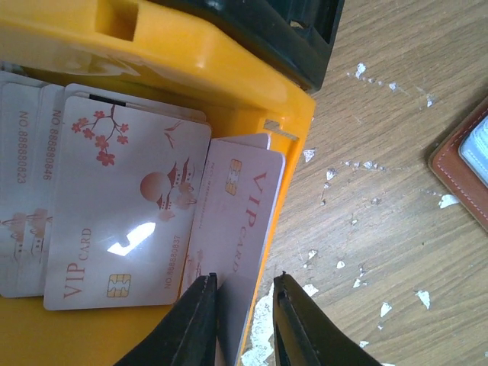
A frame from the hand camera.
Prompt: Does dragging the white credit card @ 19,98 rightward take it away from the middle of the image?
Response: no

Prompt: Would a small pan to the left move the card holder @ 447,165 closer to the edge of the picture?
Response: yes

Prompt: In a 1x2 grid whose cells are indexed by increasing x, which cell contains the card holder @ 447,165, column 0 or column 1?
Response: column 1

Prompt: Hit the white credit card @ 19,98 from its right side, as seen in the image: would it move toward the picture's middle?
Response: no

